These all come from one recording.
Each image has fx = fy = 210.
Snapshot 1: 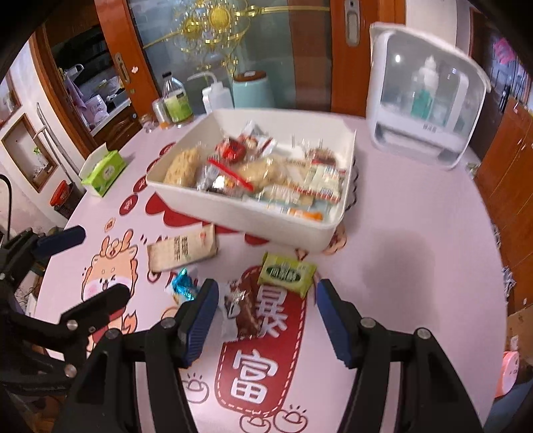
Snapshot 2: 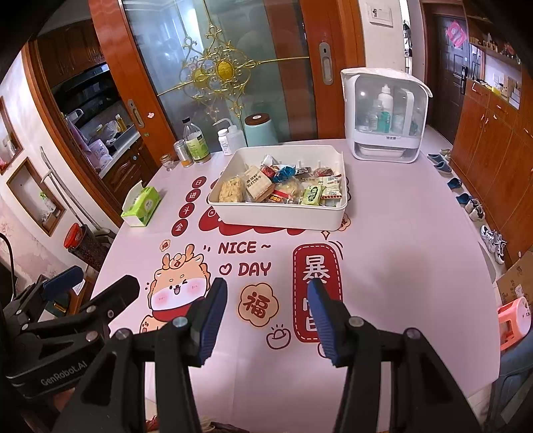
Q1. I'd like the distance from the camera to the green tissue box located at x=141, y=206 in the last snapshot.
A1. 57.3 cm

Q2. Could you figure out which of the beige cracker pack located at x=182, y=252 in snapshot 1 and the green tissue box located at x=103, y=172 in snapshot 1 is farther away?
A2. the green tissue box

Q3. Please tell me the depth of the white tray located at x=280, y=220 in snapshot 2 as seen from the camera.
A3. 46.1 cm

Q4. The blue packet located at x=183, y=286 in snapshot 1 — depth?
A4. 25.7 cm

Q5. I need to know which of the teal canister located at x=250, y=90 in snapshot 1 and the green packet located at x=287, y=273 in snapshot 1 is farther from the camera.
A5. the teal canister

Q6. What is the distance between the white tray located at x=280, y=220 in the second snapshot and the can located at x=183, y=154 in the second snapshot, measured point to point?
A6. 53.5 cm

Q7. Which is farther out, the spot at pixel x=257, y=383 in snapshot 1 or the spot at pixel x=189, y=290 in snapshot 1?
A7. the spot at pixel x=189, y=290 in snapshot 1

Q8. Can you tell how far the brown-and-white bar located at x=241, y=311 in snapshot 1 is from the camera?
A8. 23.7 cm

